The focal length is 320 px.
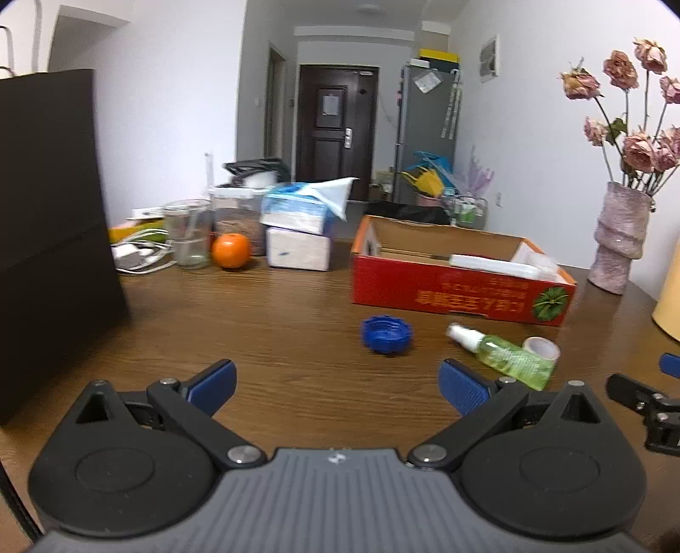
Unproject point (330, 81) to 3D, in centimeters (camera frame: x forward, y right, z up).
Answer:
(405.2, -12.1, 300.3)

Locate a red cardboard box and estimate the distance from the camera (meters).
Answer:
(463,293), 0.394 meters

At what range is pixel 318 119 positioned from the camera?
4331 millimetres

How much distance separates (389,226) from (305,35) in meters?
4.543

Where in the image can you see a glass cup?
[188,234]

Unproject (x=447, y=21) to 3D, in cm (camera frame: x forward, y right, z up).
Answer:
(254.0, 124.5, 297.8)

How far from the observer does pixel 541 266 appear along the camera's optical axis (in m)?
0.390

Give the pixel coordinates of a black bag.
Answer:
(51, 238)

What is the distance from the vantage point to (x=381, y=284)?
40.8cm

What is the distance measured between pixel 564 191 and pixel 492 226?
802 millimetres

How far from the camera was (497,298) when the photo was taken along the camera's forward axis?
0.389 meters

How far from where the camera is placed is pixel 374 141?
173.68 inches

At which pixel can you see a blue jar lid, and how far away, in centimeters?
(387, 333), 35.1 centimeters

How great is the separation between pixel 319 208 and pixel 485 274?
26.0cm

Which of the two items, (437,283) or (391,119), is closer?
(437,283)

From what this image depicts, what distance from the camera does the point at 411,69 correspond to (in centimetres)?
247.5

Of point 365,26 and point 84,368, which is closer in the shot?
point 84,368

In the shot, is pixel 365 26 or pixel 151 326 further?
pixel 365 26

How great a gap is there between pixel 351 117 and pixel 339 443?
482.2 centimetres

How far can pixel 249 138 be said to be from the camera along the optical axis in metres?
2.776

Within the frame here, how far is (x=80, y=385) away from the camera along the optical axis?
234mm

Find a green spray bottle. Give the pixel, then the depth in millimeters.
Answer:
(508,355), 292 millimeters
